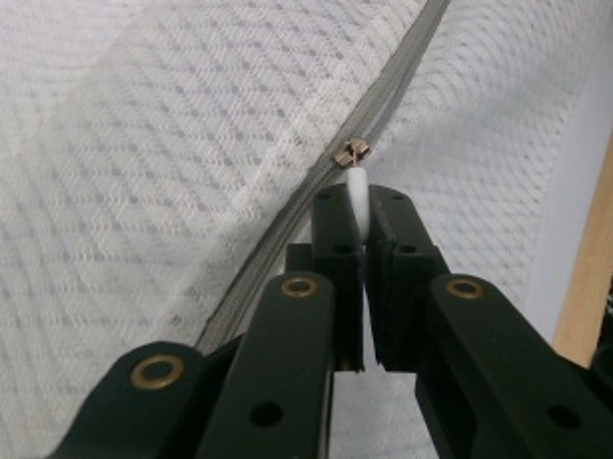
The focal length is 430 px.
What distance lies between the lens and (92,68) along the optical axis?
0.489 feet

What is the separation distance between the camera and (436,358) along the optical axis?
0.074 metres

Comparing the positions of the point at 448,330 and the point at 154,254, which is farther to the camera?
the point at 154,254

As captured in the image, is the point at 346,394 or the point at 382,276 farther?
the point at 346,394

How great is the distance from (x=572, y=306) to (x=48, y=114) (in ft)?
0.657

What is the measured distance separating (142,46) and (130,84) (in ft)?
0.056

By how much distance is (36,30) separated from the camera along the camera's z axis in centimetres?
15.0

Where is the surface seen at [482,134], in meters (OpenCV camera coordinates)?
(0.074, -0.040, 0.178)

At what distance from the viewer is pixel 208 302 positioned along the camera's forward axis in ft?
0.420

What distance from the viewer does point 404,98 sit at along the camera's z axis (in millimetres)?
165

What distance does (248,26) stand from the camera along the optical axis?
163 mm

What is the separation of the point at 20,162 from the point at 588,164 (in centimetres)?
22.2

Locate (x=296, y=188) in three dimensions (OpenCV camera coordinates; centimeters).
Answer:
(-0.3, -1.3, 14.4)

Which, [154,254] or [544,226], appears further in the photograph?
[544,226]

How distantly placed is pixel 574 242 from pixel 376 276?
0.416 ft

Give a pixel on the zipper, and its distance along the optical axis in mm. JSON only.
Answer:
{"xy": [274, 242], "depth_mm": 137}

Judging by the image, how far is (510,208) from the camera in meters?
0.171

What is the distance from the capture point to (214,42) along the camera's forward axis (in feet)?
0.520
